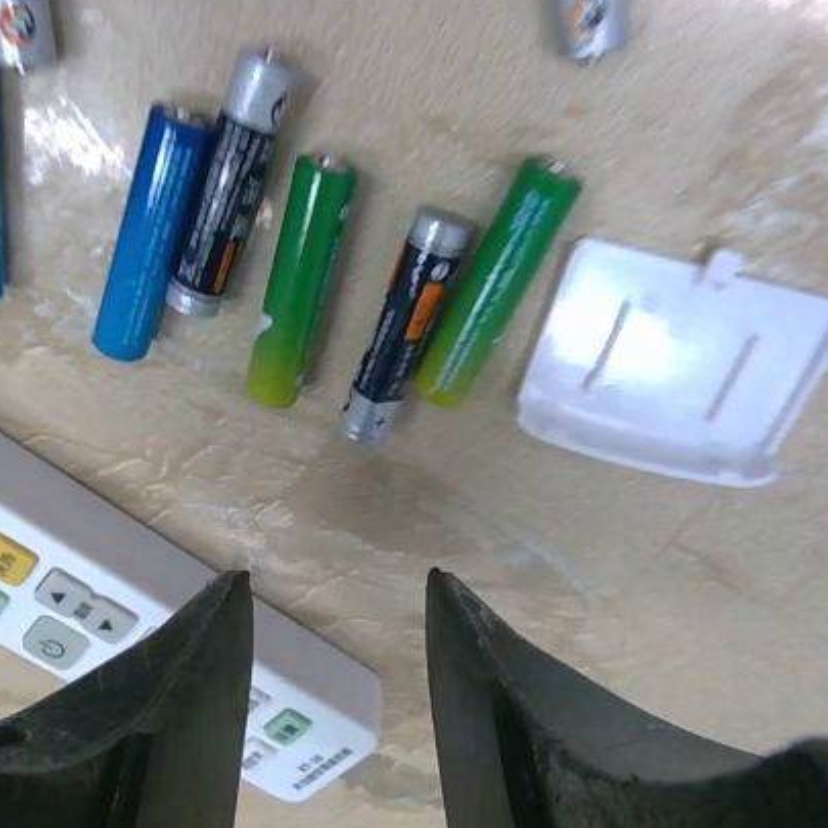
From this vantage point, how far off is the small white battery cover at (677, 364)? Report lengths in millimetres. 143 millimetres
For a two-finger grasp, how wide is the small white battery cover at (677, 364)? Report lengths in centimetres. 5.0 centimetres
